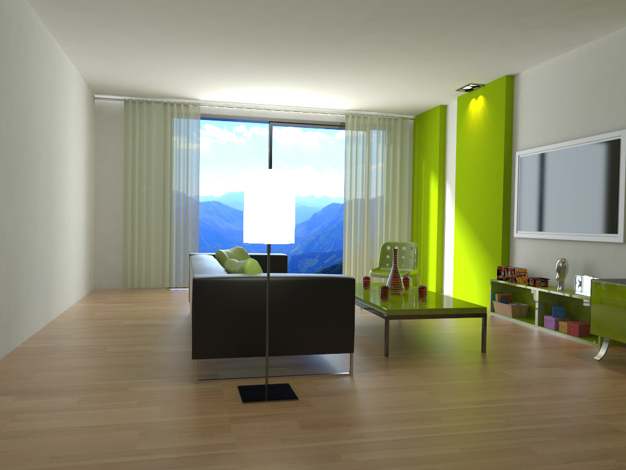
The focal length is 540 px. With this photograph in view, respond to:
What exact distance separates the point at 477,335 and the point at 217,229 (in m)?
9.96

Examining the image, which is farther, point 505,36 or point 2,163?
point 505,36

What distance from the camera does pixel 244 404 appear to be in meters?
2.86

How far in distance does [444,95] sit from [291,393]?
516cm

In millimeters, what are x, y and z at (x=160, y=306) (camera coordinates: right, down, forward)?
(-1692, 797, 6013)

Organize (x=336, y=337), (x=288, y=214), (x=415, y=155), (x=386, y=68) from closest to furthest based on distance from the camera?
(x=288, y=214) < (x=336, y=337) < (x=386, y=68) < (x=415, y=155)

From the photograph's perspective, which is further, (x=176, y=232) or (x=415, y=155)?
(x=415, y=155)

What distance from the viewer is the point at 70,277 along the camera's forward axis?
19.4 feet

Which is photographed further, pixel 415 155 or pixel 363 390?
pixel 415 155

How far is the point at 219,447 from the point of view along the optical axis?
91.2 inches

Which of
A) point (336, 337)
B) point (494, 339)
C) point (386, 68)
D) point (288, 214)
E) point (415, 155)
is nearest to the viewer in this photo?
point (288, 214)

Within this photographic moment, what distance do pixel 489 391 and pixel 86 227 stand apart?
214 inches

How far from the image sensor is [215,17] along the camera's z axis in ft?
14.6

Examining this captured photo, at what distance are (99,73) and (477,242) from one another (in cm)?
487

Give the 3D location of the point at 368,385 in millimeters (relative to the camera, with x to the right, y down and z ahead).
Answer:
(330, 896, 3235)

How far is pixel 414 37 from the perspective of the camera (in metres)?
4.85

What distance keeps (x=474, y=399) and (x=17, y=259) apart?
3.33 metres

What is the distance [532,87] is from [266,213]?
4086mm

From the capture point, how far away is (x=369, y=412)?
2.77 m

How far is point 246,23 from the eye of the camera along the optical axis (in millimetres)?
4585

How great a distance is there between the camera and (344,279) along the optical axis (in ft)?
11.2

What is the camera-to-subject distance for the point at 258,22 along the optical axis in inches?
180

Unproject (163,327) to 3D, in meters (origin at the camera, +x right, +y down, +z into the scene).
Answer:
(-1.35, 0.83, 4.88)
